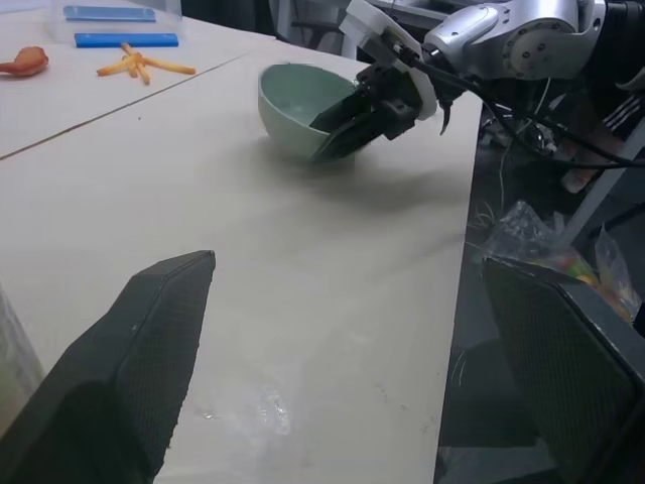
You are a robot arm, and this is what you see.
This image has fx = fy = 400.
Input: how far is the point at (545, 414) from the point at (443, 47) in real life
I need it in metres. Tell me briefly.
Output: ~0.311 metres
Input: Measure the straight-line distance from the point at (318, 127) to the point at (368, 74). I need it in metres. Answer in a sentence.
Output: It comes to 0.064 metres.
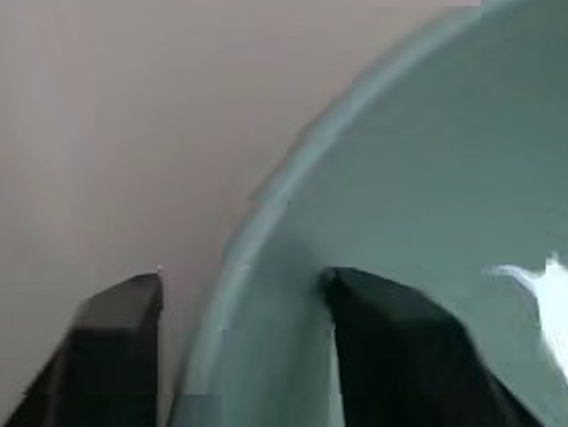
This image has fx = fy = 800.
Input: how far is the point at (368, 310) from the point at (255, 255) in real life
I need it in metres. Tell me briefly.
Output: ~0.013 metres
Input: Measure the straight-line distance from the point at (385, 300) to the point at (334, 371). I need it in metres. Answer in a sentence.
Output: It comes to 0.018 metres.
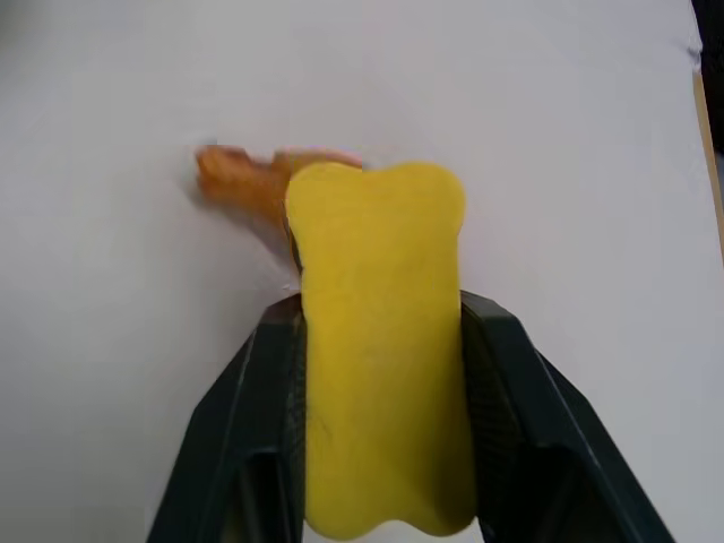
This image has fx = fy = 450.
Input: how far is the point at (436, 433) from the point at (402, 448) in real life
I need it in metres. Tell me briefly.
Output: ~0.006 metres
Input: Measure the straight-line distance from the point at (419, 232) to the point at (363, 200). I need it in metres. Answer in a sentence.
Output: It comes to 0.012 metres.
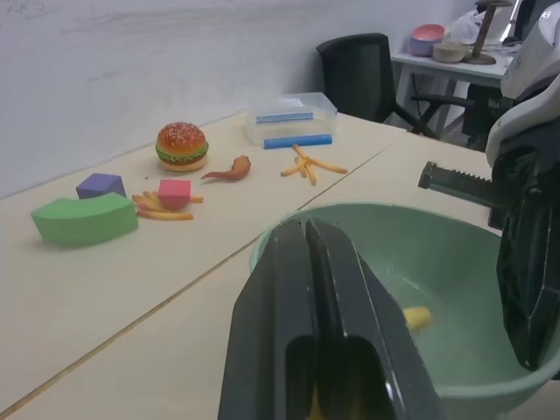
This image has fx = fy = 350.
Input: how far is the point at (455, 192) from the point at (526, 298) in real life
I need it in metres. Tell me briefly.
Output: ~0.087 metres
Input: Measure the straight-line distance from the point at (541, 262) to the point at (456, 191). I need it in metres. Answer in a sentence.
Output: It comes to 0.080 metres.
